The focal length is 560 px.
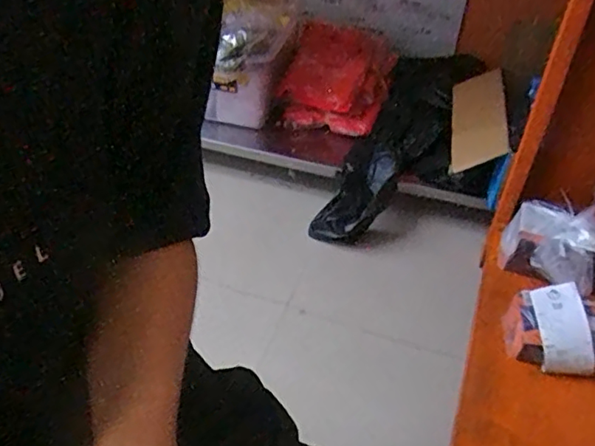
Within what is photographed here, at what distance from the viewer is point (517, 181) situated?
120.8cm

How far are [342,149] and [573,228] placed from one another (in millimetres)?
603

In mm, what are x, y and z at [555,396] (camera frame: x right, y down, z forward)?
(436, 294, 951)

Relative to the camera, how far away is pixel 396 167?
140.2 cm

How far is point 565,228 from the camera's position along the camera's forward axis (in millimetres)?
1077

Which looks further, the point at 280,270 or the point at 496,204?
the point at 280,270

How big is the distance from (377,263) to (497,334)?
39.3 cm

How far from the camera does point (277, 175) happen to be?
57.96 inches

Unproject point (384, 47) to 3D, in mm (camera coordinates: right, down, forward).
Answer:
(247, -500, 1602)

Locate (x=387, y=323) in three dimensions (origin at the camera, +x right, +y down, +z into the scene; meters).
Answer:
(0.216, 0.239, 1.344)

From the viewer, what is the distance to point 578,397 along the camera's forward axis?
0.94 m

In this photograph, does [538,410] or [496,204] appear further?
[496,204]

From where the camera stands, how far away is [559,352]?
0.97 meters

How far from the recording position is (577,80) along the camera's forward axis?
3.410 ft

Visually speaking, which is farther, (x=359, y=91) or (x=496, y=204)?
(x=359, y=91)

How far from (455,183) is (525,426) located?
601 millimetres

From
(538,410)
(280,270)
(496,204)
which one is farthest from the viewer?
(280,270)

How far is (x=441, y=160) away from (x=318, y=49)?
0.48 meters

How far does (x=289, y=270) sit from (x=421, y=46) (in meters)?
0.88

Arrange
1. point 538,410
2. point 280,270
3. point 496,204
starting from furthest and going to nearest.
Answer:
point 280,270, point 496,204, point 538,410

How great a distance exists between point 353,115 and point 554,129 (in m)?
0.52

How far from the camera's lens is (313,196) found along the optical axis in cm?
145.1

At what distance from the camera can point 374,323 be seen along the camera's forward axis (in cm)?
134.8
